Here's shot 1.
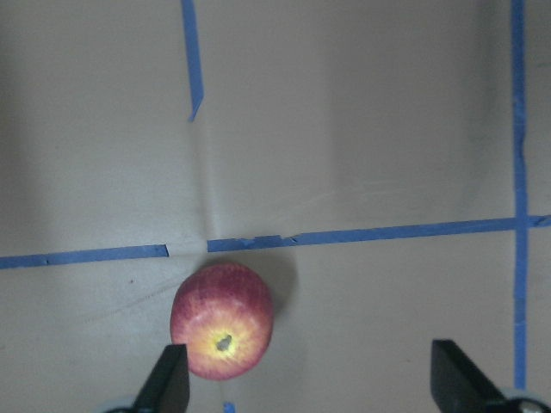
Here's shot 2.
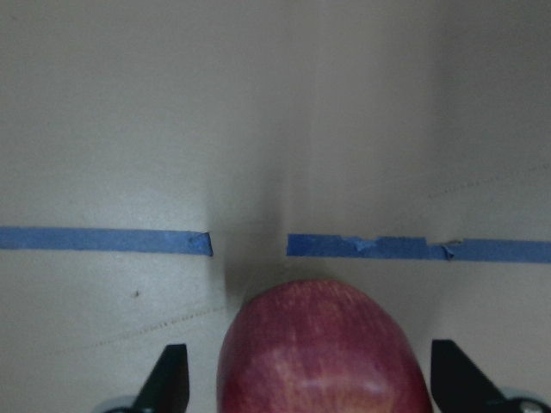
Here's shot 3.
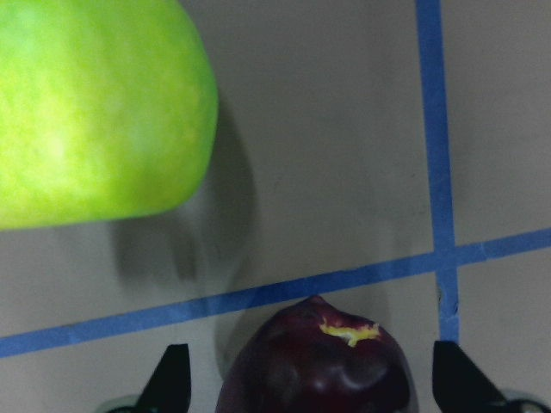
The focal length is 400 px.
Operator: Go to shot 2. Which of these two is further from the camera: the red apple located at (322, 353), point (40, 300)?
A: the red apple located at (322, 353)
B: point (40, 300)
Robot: B: point (40, 300)
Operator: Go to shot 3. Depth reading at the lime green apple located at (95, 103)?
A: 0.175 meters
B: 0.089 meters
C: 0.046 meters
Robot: B: 0.089 meters
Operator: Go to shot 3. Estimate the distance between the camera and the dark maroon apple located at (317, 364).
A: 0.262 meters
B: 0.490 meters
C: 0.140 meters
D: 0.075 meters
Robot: C: 0.140 meters
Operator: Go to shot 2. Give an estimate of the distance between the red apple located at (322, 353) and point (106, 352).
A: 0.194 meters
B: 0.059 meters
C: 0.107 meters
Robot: C: 0.107 meters
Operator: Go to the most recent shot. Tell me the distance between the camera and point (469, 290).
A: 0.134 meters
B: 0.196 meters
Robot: B: 0.196 meters
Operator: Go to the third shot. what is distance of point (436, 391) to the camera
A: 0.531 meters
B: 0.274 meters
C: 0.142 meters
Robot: C: 0.142 meters
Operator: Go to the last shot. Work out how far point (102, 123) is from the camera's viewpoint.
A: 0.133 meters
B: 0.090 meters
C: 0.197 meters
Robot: B: 0.090 meters
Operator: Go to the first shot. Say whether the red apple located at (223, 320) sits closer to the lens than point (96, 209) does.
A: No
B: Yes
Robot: B: Yes
